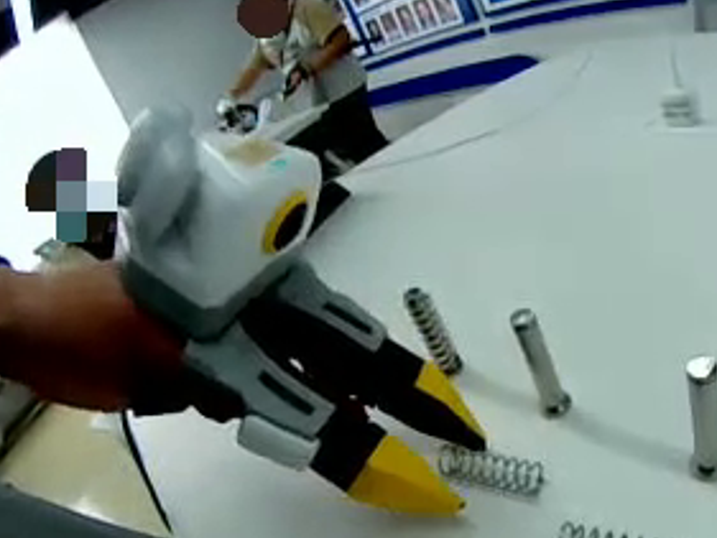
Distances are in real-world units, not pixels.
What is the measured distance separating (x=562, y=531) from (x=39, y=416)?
15.102ft

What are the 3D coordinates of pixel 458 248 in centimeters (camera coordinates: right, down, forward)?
(8.3, -1.8, 45.0)

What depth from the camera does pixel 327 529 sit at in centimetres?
25.4

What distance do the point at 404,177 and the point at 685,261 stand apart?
454 millimetres

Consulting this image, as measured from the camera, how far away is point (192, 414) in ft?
1.454

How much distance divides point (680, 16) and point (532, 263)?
2.190 metres

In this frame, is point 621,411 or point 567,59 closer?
point 621,411

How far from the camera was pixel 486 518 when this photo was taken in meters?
0.210

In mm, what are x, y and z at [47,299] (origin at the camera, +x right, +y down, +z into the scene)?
(-144, 5, 218)

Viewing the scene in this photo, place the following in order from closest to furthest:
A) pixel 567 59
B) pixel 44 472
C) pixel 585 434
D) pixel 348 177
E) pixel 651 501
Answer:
1. pixel 651 501
2. pixel 585 434
3. pixel 348 177
4. pixel 567 59
5. pixel 44 472

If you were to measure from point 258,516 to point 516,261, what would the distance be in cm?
25.1

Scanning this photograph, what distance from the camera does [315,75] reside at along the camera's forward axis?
8.019 ft

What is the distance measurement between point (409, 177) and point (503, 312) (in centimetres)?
39.0

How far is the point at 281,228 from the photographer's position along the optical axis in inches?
8.02

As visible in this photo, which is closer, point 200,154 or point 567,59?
point 200,154

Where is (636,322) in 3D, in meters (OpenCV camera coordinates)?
(0.153, 0.026, 0.268)

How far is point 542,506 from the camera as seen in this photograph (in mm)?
201

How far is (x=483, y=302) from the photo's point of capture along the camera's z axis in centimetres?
36.0

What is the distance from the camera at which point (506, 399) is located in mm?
268

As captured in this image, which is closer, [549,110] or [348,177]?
[549,110]

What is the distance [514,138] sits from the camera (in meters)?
0.653

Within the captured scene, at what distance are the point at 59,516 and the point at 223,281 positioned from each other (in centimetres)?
21.0

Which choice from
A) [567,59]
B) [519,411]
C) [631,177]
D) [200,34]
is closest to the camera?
[519,411]
